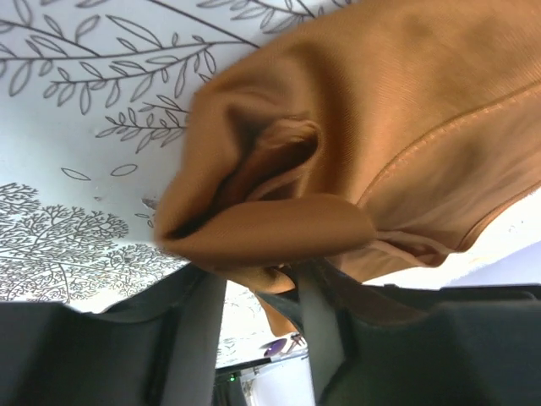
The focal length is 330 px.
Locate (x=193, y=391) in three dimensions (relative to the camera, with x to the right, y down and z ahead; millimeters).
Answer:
(-18, 47, 83)

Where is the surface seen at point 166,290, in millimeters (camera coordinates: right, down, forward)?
(-26, 22, 87)

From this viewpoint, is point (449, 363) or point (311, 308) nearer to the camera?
point (449, 363)

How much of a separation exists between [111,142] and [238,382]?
0.539 meters

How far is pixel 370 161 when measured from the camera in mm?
119

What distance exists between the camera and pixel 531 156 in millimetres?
181

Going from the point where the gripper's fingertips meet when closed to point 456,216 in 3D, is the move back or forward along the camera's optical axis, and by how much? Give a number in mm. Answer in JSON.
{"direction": "forward", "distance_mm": 76}

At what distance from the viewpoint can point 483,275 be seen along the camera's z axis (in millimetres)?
549

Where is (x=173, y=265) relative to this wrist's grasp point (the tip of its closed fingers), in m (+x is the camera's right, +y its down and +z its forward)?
(-0.040, 0.009, 0.003)

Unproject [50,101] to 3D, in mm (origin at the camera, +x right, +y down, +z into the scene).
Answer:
(-45, -22, 69)

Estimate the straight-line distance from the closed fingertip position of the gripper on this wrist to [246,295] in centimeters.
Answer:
9.2

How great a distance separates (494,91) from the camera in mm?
118

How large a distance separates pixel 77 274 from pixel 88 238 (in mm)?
27

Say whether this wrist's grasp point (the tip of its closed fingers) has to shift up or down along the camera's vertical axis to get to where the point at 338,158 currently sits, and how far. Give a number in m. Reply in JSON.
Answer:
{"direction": "up", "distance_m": 0.034}

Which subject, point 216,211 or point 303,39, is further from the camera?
point 216,211

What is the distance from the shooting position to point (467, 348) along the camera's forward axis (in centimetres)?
3.1

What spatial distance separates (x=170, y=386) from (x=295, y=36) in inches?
3.15

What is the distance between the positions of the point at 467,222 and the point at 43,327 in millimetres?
271

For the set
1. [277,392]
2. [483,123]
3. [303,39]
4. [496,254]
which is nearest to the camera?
[303,39]

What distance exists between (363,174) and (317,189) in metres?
0.019

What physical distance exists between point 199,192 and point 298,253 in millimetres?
32

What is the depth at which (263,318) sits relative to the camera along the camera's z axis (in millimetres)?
305

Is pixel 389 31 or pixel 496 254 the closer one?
pixel 389 31

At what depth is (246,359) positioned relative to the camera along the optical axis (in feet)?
1.664

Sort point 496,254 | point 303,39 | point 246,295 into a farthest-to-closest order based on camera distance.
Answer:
point 496,254
point 246,295
point 303,39

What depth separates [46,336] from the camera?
0.106 feet

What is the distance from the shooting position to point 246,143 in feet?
0.304
